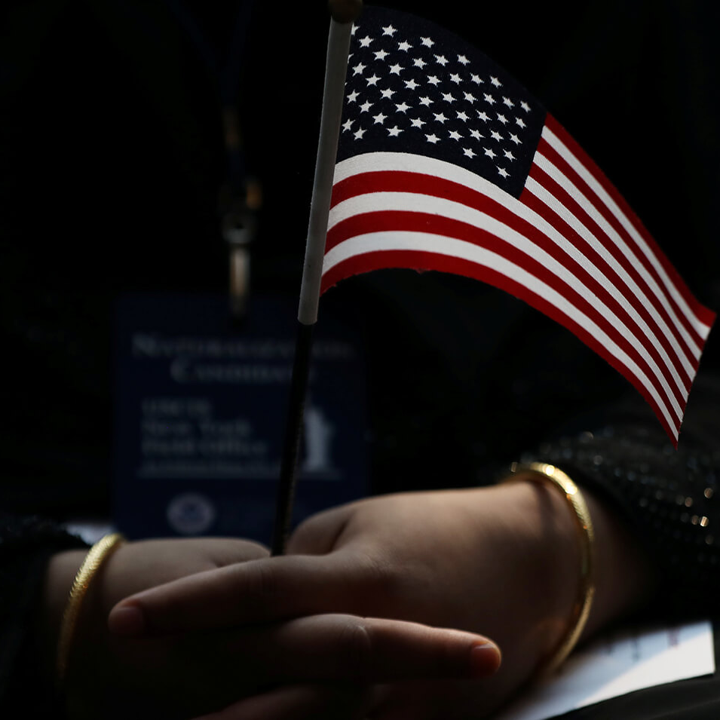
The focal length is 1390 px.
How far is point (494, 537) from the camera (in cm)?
48.4
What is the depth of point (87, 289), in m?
0.632
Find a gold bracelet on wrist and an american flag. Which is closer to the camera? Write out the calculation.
Gold bracelet on wrist: at (582, 550), depth: about 50.2 cm
American flag: at (499, 203), depth: about 42.3 cm
Comparison: 42.3 < 50.2
Closer to the camera: american flag
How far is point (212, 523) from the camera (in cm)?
60.2
